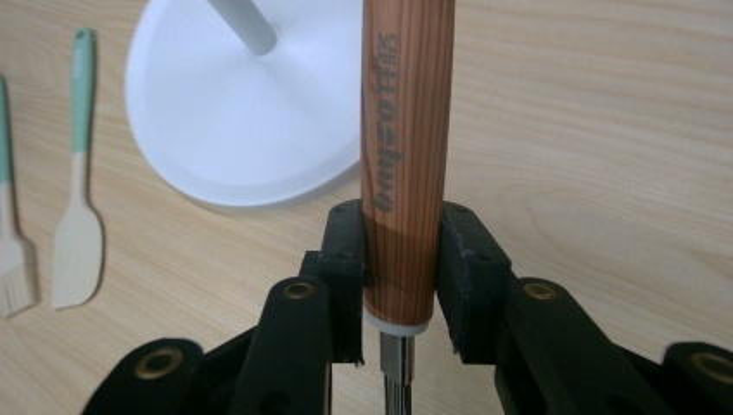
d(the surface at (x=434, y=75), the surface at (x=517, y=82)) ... 15cm
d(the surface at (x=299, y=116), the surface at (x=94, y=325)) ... 19cm
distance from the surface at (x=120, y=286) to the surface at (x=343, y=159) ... 17cm
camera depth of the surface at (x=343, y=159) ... 20cm
